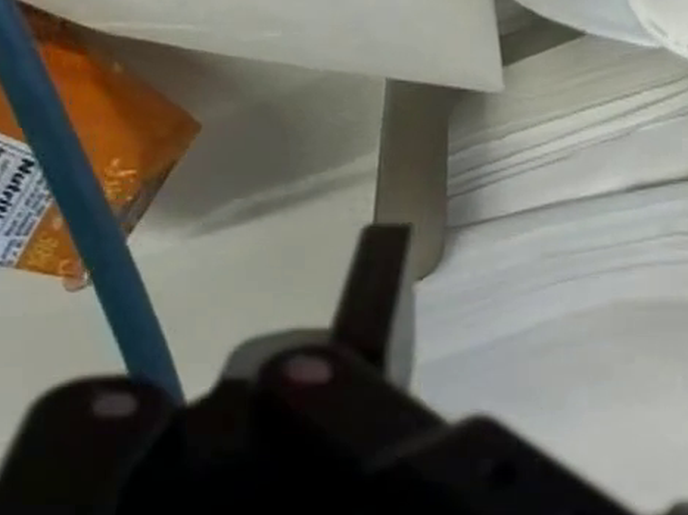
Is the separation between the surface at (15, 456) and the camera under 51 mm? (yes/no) No.
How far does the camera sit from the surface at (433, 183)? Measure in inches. 12.6 in.
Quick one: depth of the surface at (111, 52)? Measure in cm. 38.6 cm.
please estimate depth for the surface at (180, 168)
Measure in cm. 42.9 cm.
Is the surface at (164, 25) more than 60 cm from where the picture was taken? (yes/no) No.
